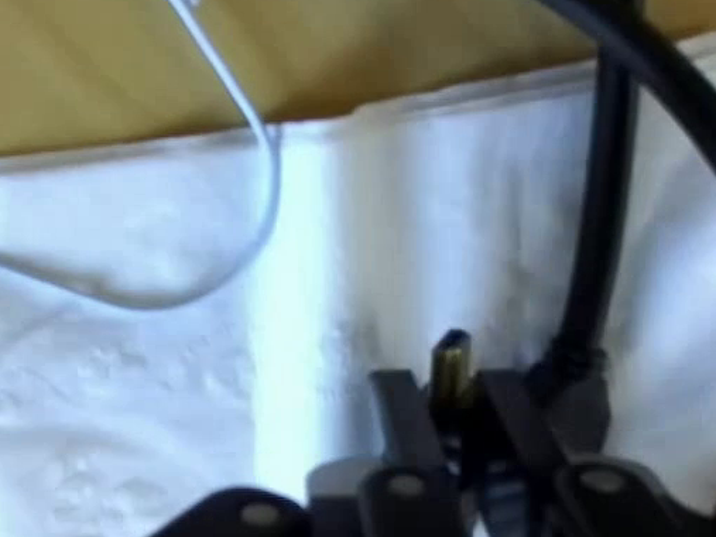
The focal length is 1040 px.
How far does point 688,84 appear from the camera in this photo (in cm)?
17.0

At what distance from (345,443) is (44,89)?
83 mm

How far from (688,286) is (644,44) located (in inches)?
1.90

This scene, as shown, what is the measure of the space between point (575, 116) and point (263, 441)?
8.1cm

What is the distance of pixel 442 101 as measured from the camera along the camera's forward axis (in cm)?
18.3

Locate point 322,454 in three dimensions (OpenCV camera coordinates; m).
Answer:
(-0.007, 0.035, 0.193)

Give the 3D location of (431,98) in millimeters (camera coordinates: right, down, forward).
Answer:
(12, -29, 183)

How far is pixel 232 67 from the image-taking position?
17.6cm

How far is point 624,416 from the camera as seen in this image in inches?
7.90

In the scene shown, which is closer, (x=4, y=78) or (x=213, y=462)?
(x=4, y=78)

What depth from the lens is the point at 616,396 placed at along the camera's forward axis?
0.654 feet

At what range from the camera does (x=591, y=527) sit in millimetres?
119

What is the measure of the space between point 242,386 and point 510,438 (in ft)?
0.197

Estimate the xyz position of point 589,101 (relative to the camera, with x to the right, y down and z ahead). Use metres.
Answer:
(0.040, -0.029, 0.188)

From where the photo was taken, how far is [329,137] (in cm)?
18.1

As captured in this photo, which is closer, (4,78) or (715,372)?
(4,78)

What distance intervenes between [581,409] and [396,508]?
0.249 feet

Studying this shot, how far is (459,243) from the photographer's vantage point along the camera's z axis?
0.189m

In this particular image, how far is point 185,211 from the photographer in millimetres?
179

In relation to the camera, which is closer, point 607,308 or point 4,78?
point 4,78

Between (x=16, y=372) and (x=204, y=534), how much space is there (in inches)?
3.14
